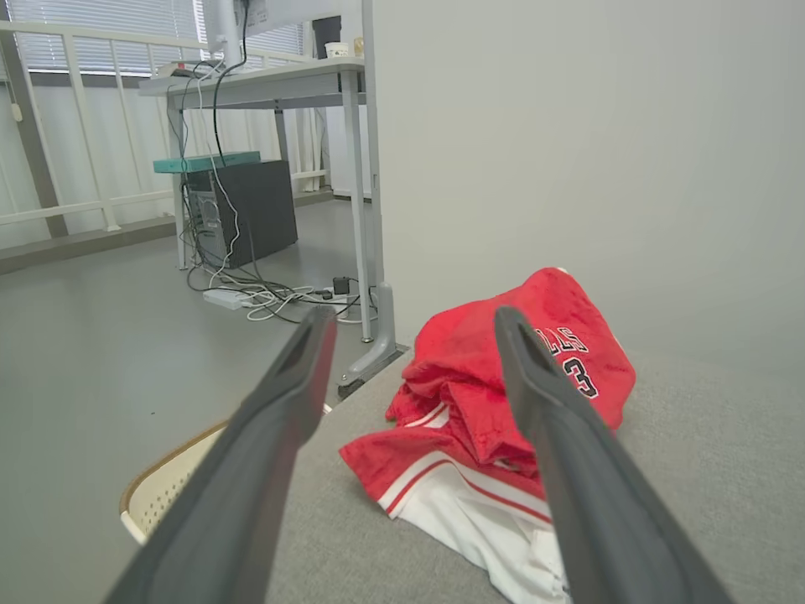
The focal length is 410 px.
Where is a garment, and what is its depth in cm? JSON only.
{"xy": [445, 468], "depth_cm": 27.4}
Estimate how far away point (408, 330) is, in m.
1.06
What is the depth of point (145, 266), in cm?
207.1
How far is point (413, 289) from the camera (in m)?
1.00
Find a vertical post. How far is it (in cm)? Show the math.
Pixel: (69, 39)
Edges: (64, 34), (113, 231)
Apparent size = sqrt((113 - 64)^2 + (231 - 34)^2) = 203 px
True size ≈ 104.2 cm
Distance from the camera = focal length * true size / apparent size = 410 * 104.2 / 203 = 210.5 cm
